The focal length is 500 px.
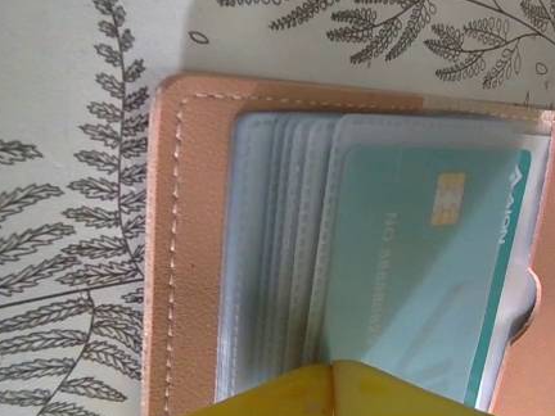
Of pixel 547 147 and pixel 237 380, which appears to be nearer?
pixel 237 380

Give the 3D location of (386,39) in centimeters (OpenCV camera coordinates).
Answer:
(2.2, -3.4, 9.9)

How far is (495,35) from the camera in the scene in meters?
0.118

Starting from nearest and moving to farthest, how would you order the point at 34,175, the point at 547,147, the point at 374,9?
the point at 34,175, the point at 374,9, the point at 547,147

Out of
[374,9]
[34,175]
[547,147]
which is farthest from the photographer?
[547,147]

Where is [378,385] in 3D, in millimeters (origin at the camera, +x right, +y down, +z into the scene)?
(16, 28, 79)

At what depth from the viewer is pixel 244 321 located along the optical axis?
0.087 meters

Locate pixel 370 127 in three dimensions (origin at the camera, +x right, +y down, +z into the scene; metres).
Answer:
(0.016, -0.014, 0.084)

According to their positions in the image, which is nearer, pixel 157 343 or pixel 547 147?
pixel 157 343

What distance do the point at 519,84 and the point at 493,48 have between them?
0.016 meters

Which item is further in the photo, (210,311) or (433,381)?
(433,381)

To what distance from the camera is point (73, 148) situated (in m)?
0.074

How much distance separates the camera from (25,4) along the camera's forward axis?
0.215ft

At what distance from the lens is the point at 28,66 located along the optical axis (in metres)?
0.068

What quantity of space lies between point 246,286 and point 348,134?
0.101ft

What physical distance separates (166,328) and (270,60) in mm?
48

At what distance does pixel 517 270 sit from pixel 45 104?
0.110 metres

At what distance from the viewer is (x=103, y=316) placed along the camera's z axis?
0.083 m

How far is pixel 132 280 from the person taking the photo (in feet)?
0.276

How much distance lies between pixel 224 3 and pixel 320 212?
0.037 metres

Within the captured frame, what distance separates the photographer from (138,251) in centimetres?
8.3

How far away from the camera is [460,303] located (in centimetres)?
11.1

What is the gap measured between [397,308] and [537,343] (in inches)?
2.64
